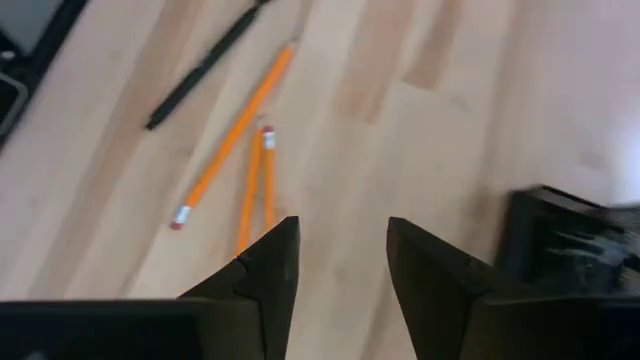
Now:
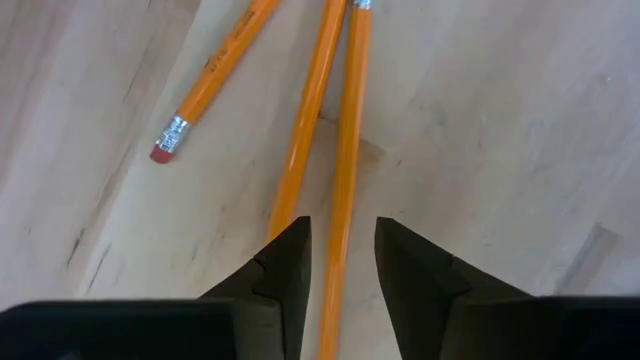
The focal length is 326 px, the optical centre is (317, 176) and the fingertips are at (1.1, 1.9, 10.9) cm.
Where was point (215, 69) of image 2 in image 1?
[201, 182]
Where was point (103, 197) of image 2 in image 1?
[143, 254]
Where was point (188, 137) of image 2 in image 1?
[190, 216]
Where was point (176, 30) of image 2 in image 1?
[182, 163]
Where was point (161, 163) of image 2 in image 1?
[176, 230]
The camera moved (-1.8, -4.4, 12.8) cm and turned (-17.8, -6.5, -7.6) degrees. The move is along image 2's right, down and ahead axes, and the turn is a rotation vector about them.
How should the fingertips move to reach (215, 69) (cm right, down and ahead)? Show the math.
Same point in image 1: (201, 182)
Lens distortion: small
With the camera's turn undone = (201, 182) rotated by (17.8, 6.5, 7.6) degrees = (244, 66)
Parallax in x = 244 − 215 = 29 px
Pixels from centre = 244 − 317 = -73 px
Depth = (focal length × move right − pixels from centre × move ahead) ÷ parallax = (326 × (-1.8) − (-73) × 12.8) ÷ 29 = (-586.8 − (-934.4)) ÷ 29 = 347.6 ÷ 29 = 12.0 cm
Right of the camera = (x − centre x) × depth ÷ focal length = (215 − 317) × 12.0 ÷ 326 = -3.8 cm
Down from the camera = (y − centre y) × depth ÷ focal length = (69 − 176) × 12.0 ÷ 326 = -3.9 cm
From the fingertips = (right, down, depth) − fingertips = (-3.8, -3.9, 12.0) − (1.1, 1.9, 10.9) = (-4.9, -5.8, 1.1) cm
Is that point where the fingertips would close? no
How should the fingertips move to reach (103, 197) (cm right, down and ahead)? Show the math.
Same point in image 1: (143, 254)
Lens distortion: small
With the camera's turn undone = (143, 254) rotated by (17.8, 6.5, 7.6) degrees = (189, 130)
Parallax in x = 189 − 103 = 86 px
Pixels from centre = 189 − 317 = -128 px
Depth = (focal length × move right − pixels from centre × move ahead) ÷ parallax = (326 × (-1.8) − (-128) × 12.8) ÷ 86 = (-586.8 − (-1638.4)) ÷ 86 = 1051.6 ÷ 86 = 12.2 cm
Right of the camera = (x − centre x) × depth ÷ focal length = (103 − 317) × 12.2 ÷ 326 = -8.0 cm
Down from the camera = (y − centre y) × depth ÷ focal length = (197 − 176) × 12.2 ÷ 326 = 0.8 cm
From the fingertips = (right, down, depth) − fingertips = (-8.0, 0.8, 12.2) − (1.1, 1.9, 10.9) = (-9.1, -1.1, 1.3) cm
Is that point where the fingertips would close? no
